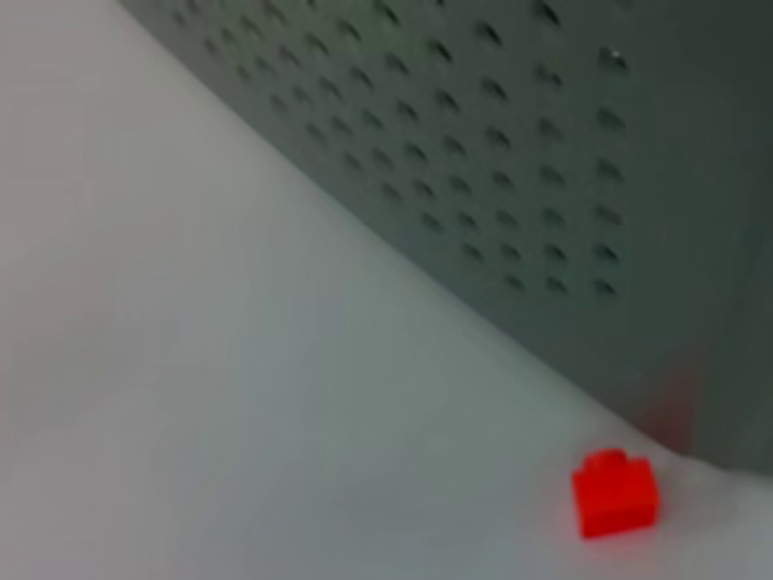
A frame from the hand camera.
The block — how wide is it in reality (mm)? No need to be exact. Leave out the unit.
16
